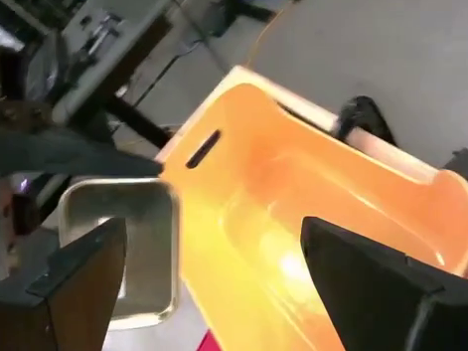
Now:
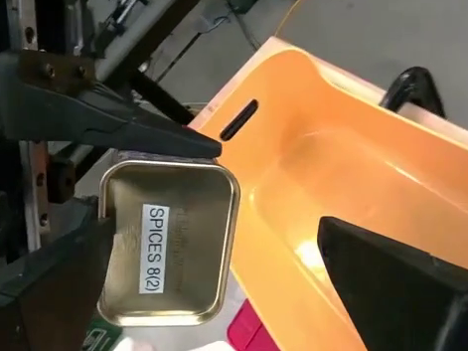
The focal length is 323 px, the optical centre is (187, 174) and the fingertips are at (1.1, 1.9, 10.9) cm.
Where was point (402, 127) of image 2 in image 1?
[347, 154]
